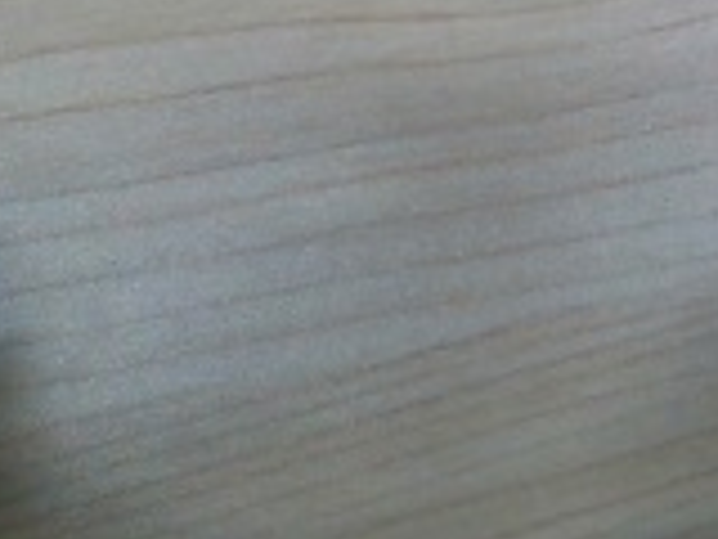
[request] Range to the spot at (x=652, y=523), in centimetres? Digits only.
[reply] 9.6
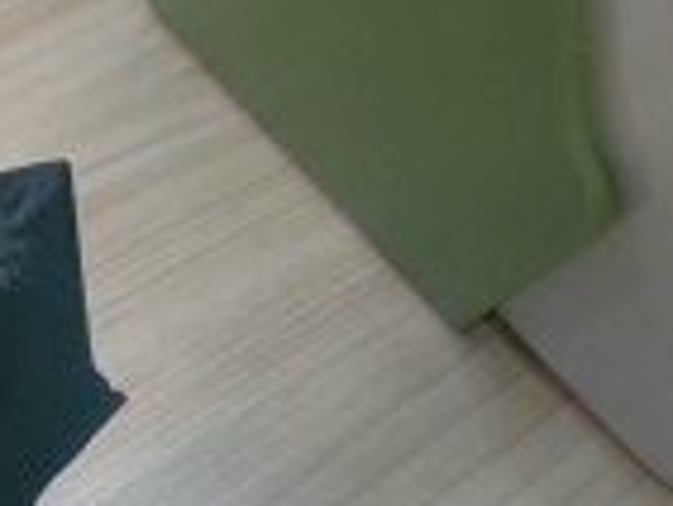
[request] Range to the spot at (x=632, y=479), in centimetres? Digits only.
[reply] 18.0
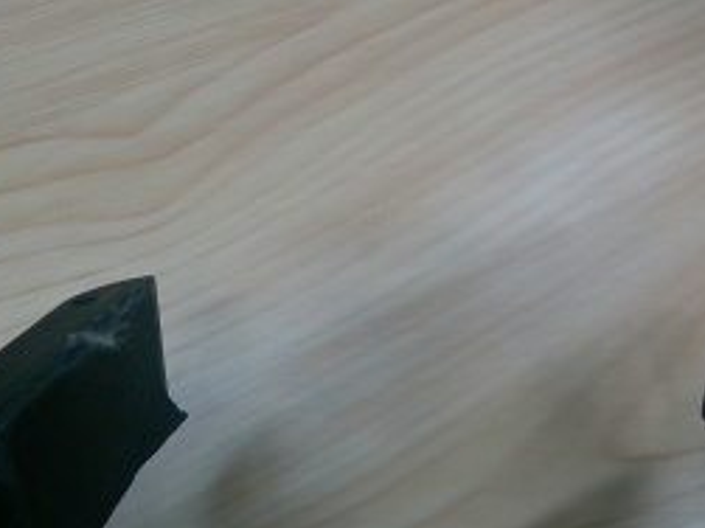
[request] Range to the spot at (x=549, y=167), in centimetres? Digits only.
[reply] 14.1
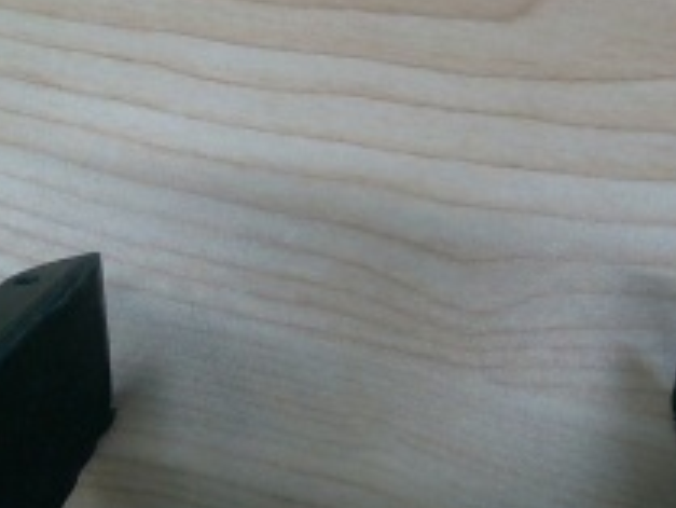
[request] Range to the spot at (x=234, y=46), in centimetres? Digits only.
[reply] 13.4
